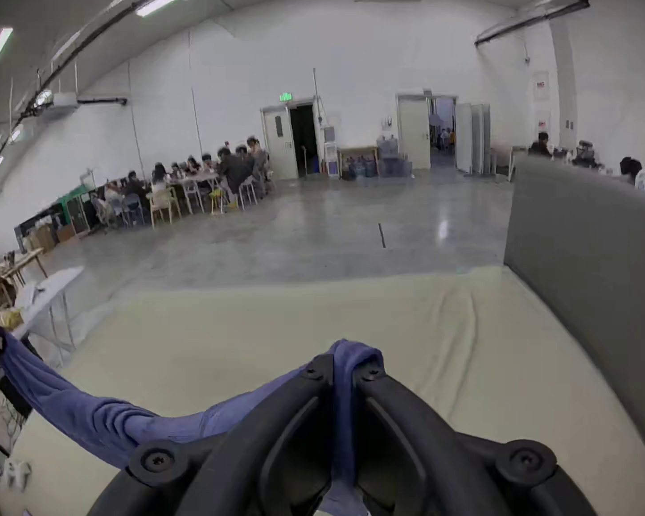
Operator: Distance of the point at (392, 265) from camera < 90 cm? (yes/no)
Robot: no
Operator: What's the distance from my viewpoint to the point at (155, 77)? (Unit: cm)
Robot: 539.4 cm
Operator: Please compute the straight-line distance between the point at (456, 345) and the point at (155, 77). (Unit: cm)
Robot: 932.9 cm
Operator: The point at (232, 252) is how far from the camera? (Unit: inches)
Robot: 110.5 in
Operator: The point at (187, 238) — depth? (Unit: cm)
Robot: 356.6 cm
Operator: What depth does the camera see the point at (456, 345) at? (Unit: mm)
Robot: 637 mm
